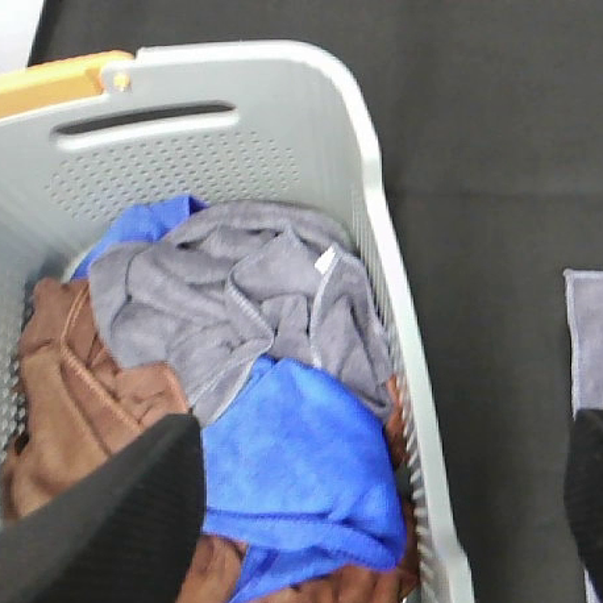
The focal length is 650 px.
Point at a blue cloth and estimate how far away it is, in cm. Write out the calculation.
Position in the image: (299, 474)
Edge pixels: (263, 355), (315, 575)
Span in the image = √((315 - 263)² + (575 - 355)²) = 226 px
Actual span ≈ 14.4 cm
Depth = focal length × actual span / span in the image = 650 × 14.4 / 226 = 41.4 cm
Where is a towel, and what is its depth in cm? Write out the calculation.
Position in the image: (252, 279)
Edge pixels: (235, 203), (242, 385)
Span in the image = √((242 - 235)² + (385 - 203)²) = 182 px
Actual span ≈ 13.6 cm
Depth = focal length × actual span / span in the image = 650 × 13.6 / 182 = 48.6 cm
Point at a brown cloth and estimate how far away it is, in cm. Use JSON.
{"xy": [91, 407], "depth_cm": 41.6}
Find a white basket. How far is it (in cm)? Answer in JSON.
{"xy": [270, 124], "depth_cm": 42.6}
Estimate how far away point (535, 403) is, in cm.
49.2
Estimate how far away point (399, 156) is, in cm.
56.0
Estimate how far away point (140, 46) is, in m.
0.593
